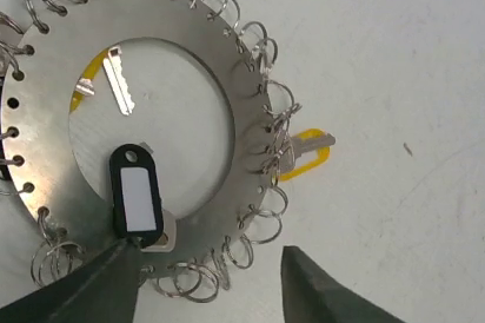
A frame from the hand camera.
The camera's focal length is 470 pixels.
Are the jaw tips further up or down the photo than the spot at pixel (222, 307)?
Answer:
Up.
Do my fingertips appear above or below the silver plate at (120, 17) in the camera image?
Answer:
Below.
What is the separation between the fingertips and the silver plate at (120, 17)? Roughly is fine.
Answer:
Approximately 0.13 m.
